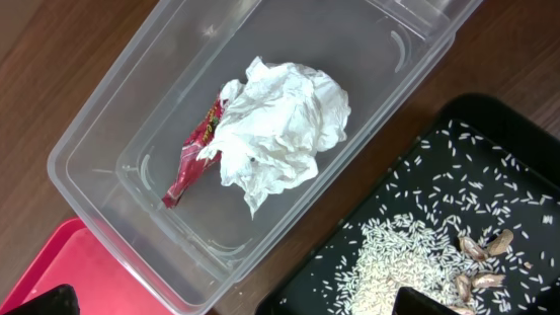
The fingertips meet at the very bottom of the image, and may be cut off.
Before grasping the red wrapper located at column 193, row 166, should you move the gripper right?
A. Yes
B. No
B
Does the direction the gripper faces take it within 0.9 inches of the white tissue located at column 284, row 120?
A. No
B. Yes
A
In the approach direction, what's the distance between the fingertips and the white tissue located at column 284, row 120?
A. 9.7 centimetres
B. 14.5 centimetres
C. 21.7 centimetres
C
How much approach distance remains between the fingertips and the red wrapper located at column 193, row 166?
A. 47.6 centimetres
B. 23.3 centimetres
B
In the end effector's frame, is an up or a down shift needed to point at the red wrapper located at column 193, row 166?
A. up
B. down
B
